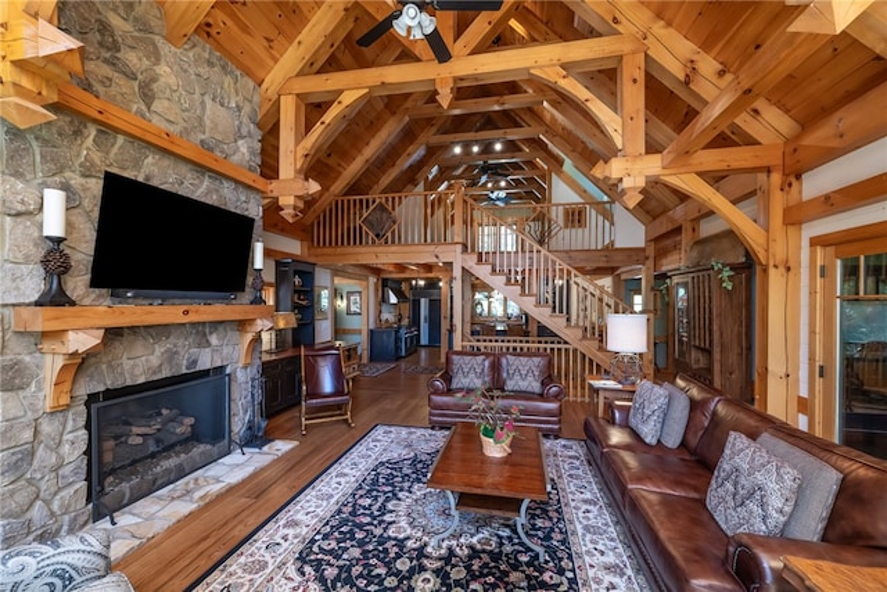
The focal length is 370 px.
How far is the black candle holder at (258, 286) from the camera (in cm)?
376.6
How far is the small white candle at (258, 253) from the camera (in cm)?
375.4
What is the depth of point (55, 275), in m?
2.094
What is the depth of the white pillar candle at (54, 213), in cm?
206.4
